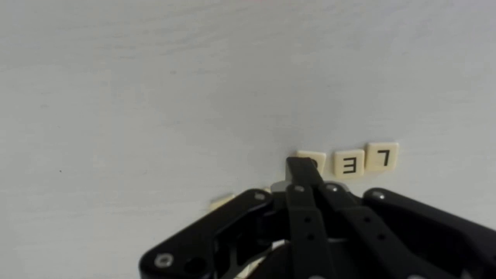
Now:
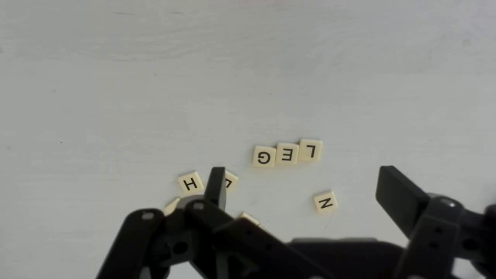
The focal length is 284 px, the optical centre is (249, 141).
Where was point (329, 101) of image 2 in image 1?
[408, 89]
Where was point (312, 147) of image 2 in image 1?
[385, 152]
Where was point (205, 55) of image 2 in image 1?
[237, 42]
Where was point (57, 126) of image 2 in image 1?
[53, 152]
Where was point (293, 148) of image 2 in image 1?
[356, 156]
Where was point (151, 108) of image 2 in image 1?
[170, 119]
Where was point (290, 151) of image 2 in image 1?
[352, 160]
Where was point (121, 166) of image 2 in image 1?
[137, 196]
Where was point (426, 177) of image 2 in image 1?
out of view
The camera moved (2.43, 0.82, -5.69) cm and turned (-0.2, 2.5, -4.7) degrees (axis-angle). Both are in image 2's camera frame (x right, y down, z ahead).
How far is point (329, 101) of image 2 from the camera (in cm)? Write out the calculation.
Match in image 1: (408, 89)
Lens distortion: small
Without the rotation = (408, 89) rotated by (0.2, -2.5, 4.7) degrees = (396, 102)
Parallax in x = 396 - 329 = 67 px
Pixels from centre = 396 - 249 = 147 px
Depth = (focal length * move right - pixels from centre * move ahead) / parallax = (284 * 2.43 - 147 * (-5.69)) / 67 = (690.12 - (-836.43)) / 67 = 1526.55 / 67 = 22.8 cm
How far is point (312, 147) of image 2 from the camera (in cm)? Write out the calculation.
Match in image 1: (385, 152)
Lens distortion: small
Without the rotation = (385, 152) rotated by (0.2, -2.5, 4.7) degrees = (369, 161)
Parallax in x = 369 - 312 = 57 px
Pixels from centre = 369 - 249 = 120 px
Depth = (focal length * move right - pixels from centre * move ahead) / parallax = (284 * 2.43 - 120 * (-5.69)) / 57 = (690.12 - (-682.8)) / 57 = 1372.92 / 57 = 24.1 cm
